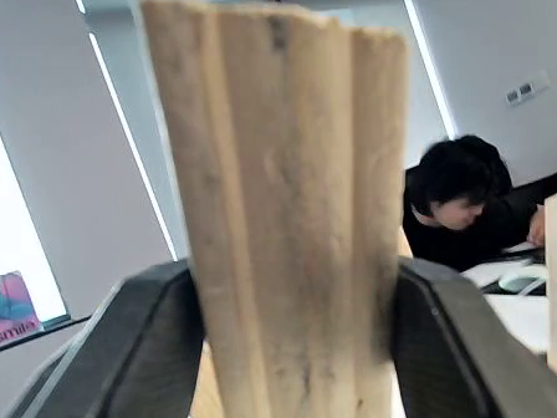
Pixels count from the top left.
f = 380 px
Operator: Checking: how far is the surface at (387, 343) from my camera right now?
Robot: Approximately 0.083m
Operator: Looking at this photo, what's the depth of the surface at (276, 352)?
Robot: Approximately 0.078m
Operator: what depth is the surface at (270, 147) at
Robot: Approximately 0.067m
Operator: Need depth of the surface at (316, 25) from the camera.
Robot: Approximately 0.065m
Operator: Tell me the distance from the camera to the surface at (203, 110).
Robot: Approximately 0.065m
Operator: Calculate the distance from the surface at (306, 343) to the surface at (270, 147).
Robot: Approximately 0.042m
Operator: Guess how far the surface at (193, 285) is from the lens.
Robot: Approximately 0.080m
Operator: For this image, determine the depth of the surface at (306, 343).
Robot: Approximately 0.078m
